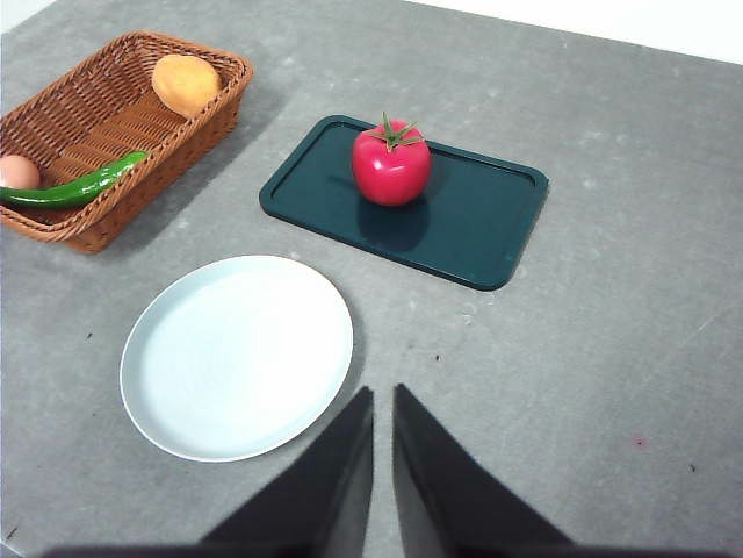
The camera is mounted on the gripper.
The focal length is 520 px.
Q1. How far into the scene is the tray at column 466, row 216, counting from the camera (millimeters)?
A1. 510 mm from the camera.

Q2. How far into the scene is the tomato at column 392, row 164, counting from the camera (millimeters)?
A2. 471 mm from the camera.

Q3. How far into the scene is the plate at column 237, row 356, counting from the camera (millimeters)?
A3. 432 mm from the camera.

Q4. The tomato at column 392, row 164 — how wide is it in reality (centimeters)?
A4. I'd estimate 7.5 cm.

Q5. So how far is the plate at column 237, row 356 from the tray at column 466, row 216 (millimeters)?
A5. Somewhere around 249 mm.

